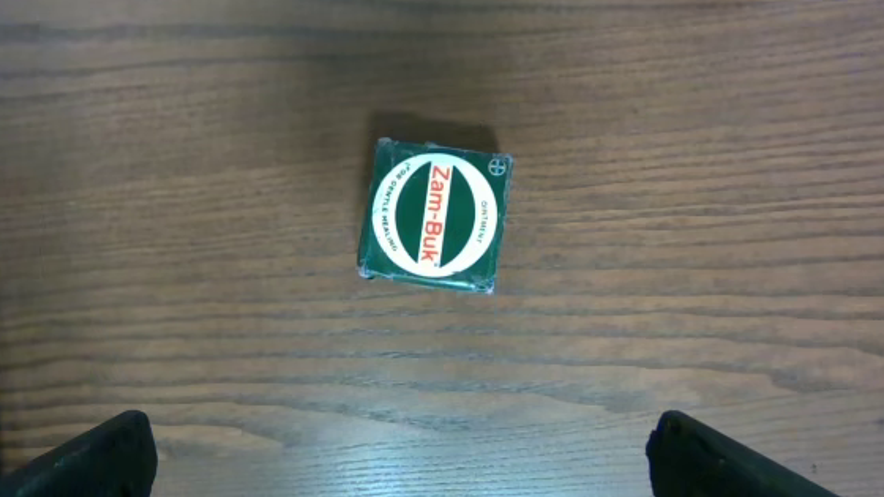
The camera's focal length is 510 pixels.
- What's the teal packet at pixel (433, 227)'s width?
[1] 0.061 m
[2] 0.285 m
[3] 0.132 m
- [1]
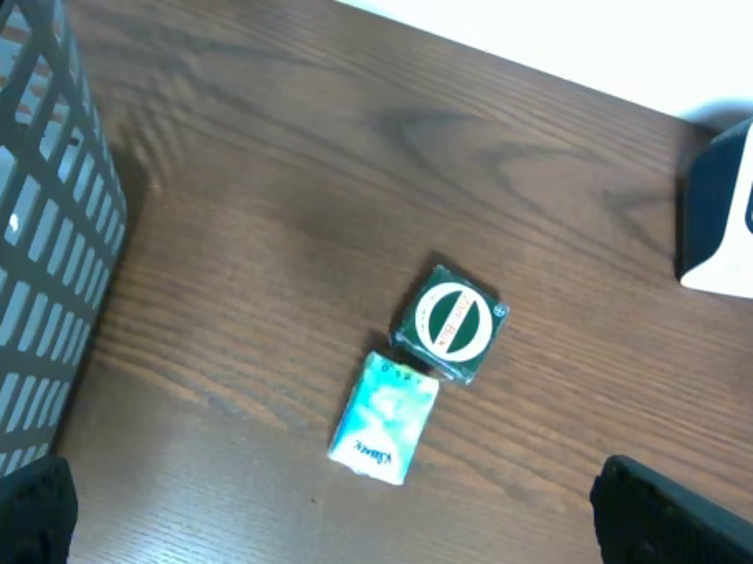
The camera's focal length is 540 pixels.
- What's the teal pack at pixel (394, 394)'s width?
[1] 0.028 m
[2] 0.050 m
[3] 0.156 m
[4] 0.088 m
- [2]
